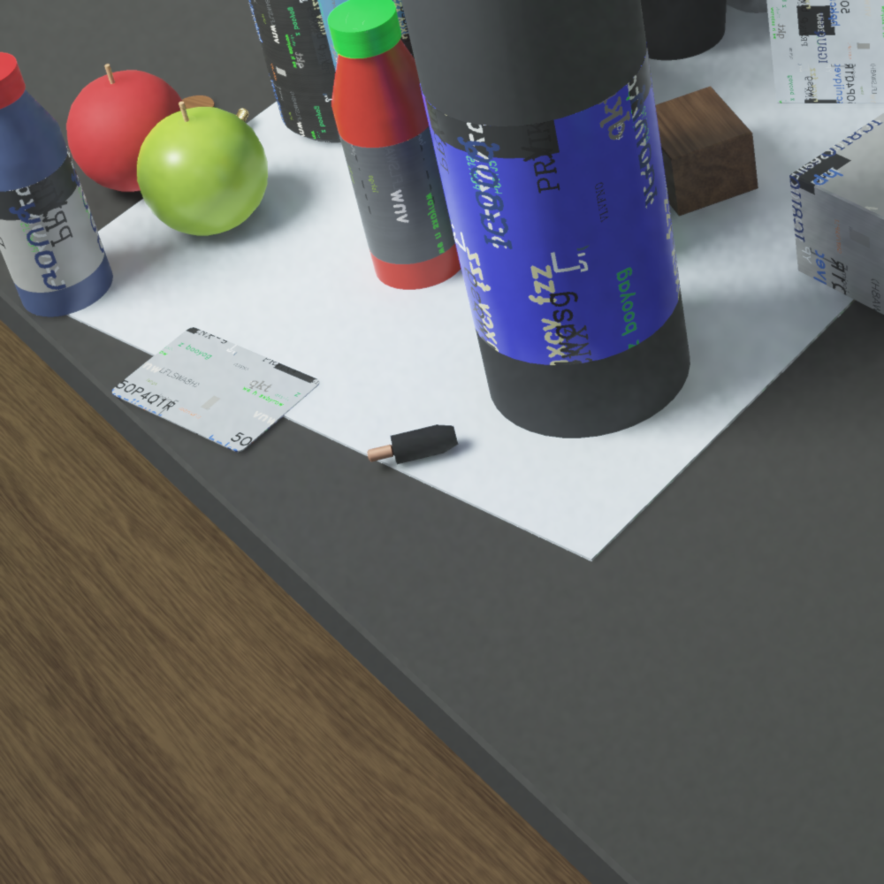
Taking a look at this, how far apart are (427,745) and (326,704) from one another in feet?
0.331

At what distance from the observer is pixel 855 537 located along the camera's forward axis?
78.5 centimetres

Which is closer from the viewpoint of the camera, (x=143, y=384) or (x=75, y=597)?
(x=143, y=384)

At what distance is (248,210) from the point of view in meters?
1.005

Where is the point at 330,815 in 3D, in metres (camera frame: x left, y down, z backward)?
(0.086, 0.286, -1.573)

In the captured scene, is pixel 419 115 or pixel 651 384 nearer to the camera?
pixel 651 384

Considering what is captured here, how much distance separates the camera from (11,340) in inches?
83.72

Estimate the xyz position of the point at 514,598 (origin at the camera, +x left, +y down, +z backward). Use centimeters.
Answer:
(-2.8, 6.1, -79.5)

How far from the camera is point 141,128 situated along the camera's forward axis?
40.40 inches

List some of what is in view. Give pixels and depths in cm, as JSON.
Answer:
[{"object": "card", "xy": [216, 388], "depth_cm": 92.6}, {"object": "bottle", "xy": [390, 148], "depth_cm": 90.5}]

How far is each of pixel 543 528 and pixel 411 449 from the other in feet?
0.236

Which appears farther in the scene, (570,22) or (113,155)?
(113,155)

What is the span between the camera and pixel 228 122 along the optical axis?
99.4 centimetres

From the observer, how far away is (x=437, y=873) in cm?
151.3

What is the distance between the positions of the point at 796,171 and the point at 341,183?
0.257 meters

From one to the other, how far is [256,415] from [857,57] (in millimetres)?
339

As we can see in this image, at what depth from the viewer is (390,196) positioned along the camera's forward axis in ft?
3.023

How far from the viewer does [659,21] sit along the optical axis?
1046mm
